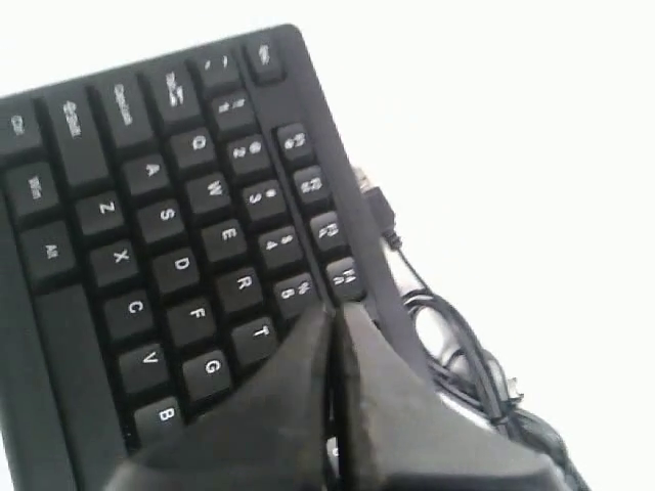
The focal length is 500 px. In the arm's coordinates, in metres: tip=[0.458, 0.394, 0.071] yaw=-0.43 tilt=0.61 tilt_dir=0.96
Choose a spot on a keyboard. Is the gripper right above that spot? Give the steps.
Keyboard: at (182, 209)
Going straight down, the gripper lands at: (297, 359)
Error right in the picture ~ -0.047 m
Error up in the picture ~ 0.054 m
Picture right, in the arm's axes = (cos(yaw), sin(yaw)) = (cos(-0.43), sin(-0.43)) = (0.909, -0.417)
Picture up, in the arm's axes = (-sin(yaw), cos(yaw)) = (0.417, 0.909)
Move = error right * picture right + error up * picture up = -0.047 * (0.909, -0.417) + 0.054 * (0.417, 0.909) = (-0.020, 0.069) m
Goal = tip + move = (0.458, 0.394) + (-0.020, 0.069) = (0.438, 0.463) m
Distance to move = sqrt((-0.020)**2 + 0.069**2) = 0.072 m
Lined up (within 0.02 m)? 0.072 >= 0.02, so no
